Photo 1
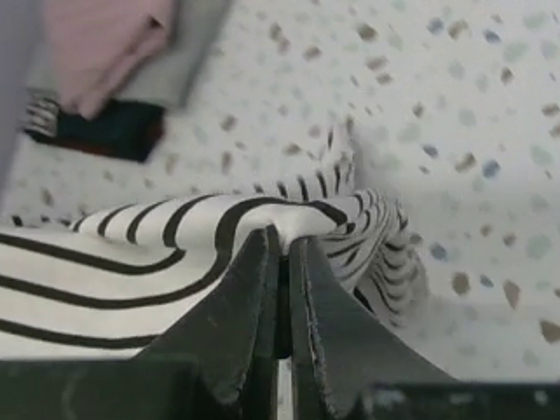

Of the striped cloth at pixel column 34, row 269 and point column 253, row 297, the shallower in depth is point column 253, row 297.
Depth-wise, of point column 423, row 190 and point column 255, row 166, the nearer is point column 423, row 190.
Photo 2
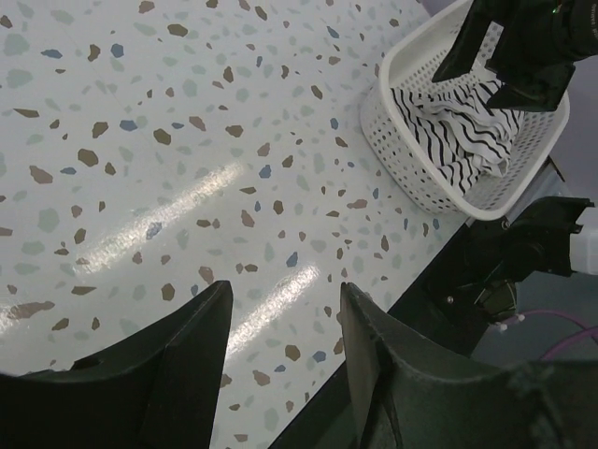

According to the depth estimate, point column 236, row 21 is 44 centimetres from the camera.
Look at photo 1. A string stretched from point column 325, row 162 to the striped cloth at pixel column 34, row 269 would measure 42 centimetres.
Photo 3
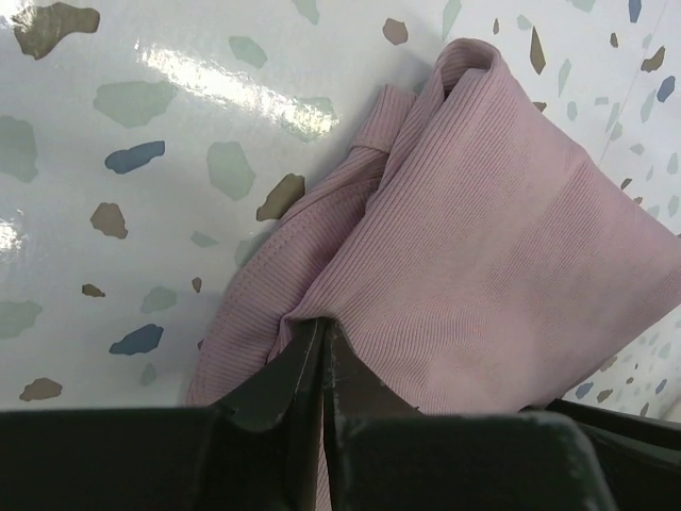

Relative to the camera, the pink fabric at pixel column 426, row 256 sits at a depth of 15 centimetres.
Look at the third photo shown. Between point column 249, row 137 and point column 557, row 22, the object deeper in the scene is point column 557, row 22.
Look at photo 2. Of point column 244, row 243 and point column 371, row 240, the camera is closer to point column 244, row 243.
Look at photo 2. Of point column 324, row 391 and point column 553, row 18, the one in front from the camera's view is point column 553, row 18.
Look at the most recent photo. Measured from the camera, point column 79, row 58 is 10 centimetres away.
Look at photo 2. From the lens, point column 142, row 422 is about 6 centimetres away.
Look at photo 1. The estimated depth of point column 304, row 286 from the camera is 11 centimetres.
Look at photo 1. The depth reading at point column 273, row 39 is 74 centimetres.
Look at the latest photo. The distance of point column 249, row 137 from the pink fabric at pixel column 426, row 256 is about 7 centimetres.
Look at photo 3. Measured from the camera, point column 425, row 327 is 17 centimetres away.
